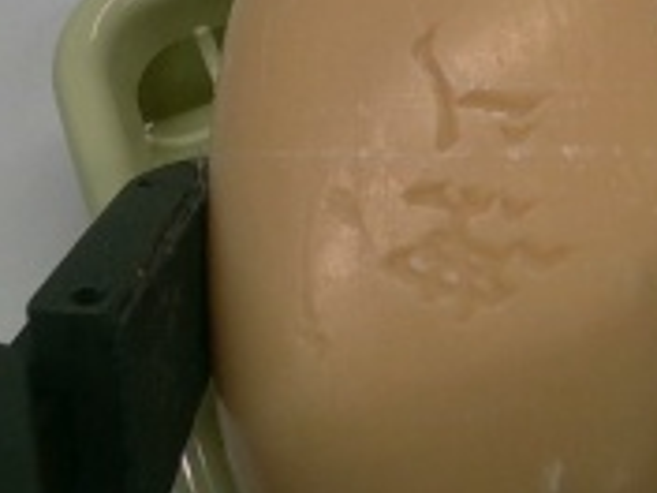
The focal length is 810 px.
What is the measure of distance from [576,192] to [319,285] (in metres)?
0.026

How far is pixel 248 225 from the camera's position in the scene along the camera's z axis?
3.23 inches

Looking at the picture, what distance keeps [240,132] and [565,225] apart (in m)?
0.034

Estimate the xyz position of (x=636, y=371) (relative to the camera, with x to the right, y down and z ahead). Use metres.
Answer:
(0.029, 0.012, 0.076)

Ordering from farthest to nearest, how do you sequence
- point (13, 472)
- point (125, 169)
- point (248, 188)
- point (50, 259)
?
point (50, 259) → point (125, 169) → point (248, 188) → point (13, 472)

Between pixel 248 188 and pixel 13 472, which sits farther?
pixel 248 188

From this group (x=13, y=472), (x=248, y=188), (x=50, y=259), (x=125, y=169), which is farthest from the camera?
(x=50, y=259)

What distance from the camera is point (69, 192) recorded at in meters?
0.156

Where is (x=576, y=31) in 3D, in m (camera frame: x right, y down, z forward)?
(0.025, -0.022, 0.080)

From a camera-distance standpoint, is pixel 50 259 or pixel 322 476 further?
pixel 50 259

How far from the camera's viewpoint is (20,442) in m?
0.062

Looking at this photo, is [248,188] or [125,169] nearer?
[248,188]

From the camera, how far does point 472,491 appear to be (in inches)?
2.96

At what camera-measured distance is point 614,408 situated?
0.076 metres

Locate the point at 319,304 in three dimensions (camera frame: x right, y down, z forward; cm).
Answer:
(-0.1, 0.5, 7.8)

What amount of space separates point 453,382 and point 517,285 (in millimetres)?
11

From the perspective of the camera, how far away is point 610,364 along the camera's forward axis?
7.5 centimetres

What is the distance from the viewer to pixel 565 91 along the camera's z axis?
0.258 ft

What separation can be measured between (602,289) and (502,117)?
1.9 cm

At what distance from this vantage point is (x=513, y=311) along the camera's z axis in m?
0.075

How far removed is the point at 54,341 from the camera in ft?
0.229
